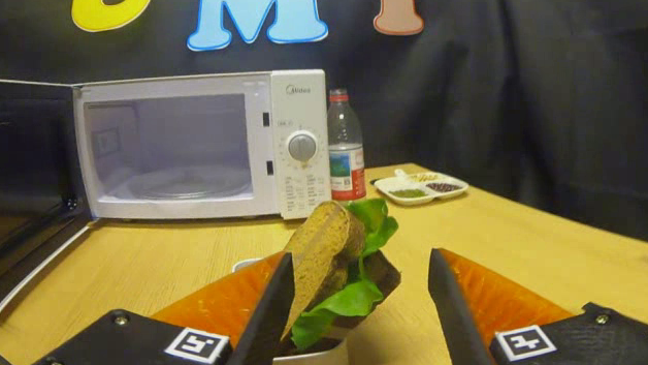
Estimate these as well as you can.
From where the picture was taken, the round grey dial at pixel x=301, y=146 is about 47.0 cm away.
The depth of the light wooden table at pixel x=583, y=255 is 29.4 cm.
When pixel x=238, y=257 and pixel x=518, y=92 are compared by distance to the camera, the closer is pixel x=238, y=257.
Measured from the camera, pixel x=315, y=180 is 49.4 cm away.
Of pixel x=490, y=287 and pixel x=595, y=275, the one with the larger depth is pixel x=595, y=275.
